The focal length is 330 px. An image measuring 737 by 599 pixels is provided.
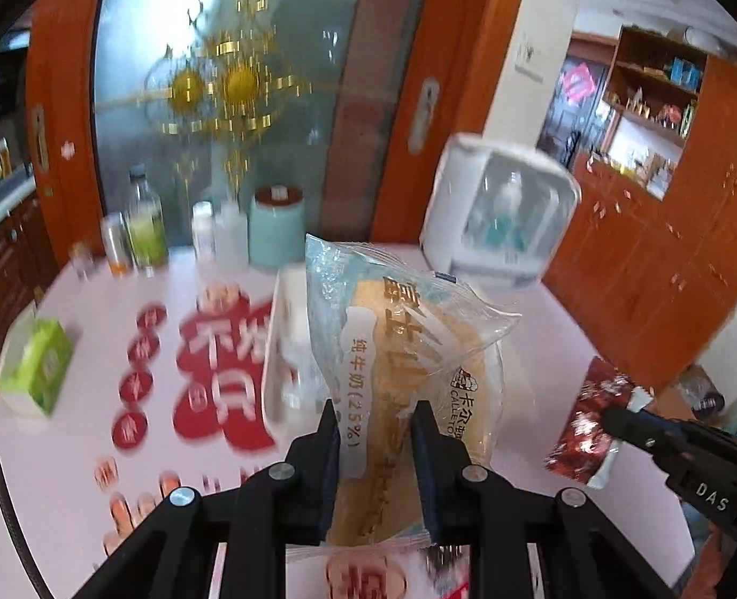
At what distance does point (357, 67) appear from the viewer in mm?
497

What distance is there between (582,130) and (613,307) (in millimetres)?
1563

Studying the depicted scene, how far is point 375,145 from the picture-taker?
61.3 cm

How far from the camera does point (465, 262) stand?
57.6 centimetres

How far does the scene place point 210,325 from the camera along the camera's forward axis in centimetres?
46.0

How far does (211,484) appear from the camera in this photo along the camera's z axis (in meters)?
0.285

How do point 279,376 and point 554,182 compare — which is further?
point 554,182

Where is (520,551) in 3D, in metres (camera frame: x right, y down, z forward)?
(0.033, 0.053, 0.049)

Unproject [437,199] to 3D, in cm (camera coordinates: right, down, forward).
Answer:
(13.5, -20.0, 62.2)

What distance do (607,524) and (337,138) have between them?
66.5 cm

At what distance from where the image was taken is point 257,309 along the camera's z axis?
19.87 inches

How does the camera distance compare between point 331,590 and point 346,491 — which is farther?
point 331,590

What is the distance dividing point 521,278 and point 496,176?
231 mm

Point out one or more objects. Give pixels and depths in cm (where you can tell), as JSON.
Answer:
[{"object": "pale green canister", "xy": [275, 228], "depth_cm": 53.5}, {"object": "clear-wrapped bread packet", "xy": [406, 351]}, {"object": "green tissue box", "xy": [35, 367]}, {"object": "pink table", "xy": [107, 436], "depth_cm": 28.4}]

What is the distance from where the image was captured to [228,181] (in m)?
0.570

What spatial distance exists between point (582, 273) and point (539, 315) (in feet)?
5.115

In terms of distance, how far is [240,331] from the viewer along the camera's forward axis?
1.516ft

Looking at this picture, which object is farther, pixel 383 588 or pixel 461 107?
pixel 461 107
